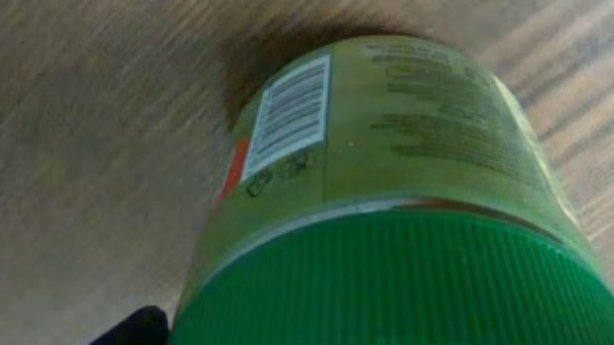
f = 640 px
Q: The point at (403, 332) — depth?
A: around 0.066 m
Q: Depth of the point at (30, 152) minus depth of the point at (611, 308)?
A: around 0.073 m
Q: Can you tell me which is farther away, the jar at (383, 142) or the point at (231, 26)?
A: the point at (231, 26)
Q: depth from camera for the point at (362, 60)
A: around 0.114 m
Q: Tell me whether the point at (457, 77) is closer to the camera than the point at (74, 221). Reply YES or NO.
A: YES
